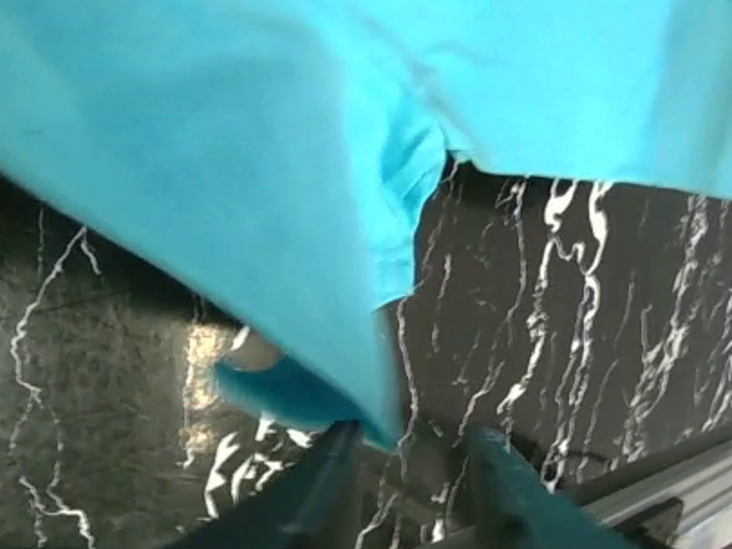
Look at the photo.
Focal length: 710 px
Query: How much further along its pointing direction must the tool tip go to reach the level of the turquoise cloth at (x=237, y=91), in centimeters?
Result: ~9.7 cm
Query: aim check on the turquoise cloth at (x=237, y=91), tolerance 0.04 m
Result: no
